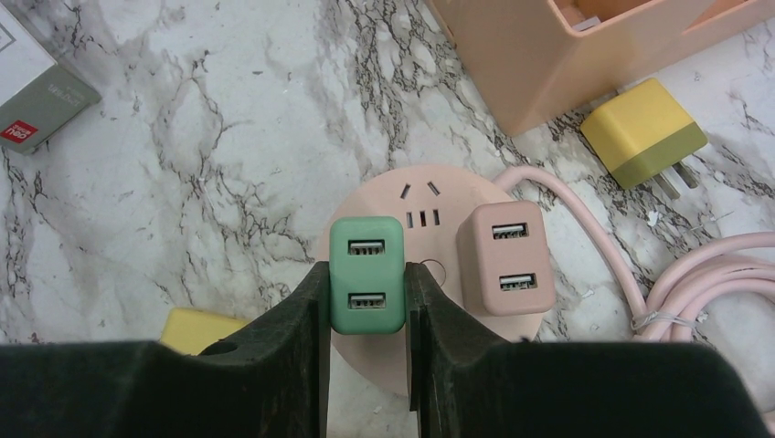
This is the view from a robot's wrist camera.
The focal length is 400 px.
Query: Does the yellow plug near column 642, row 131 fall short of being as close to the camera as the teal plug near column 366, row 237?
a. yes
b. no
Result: a
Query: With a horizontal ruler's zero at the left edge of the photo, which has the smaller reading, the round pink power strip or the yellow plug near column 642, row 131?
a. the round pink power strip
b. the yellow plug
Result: a
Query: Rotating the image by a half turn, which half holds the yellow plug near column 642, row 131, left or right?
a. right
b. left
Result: b
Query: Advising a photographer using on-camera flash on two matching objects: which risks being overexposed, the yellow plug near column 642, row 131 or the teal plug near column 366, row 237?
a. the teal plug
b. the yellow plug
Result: a
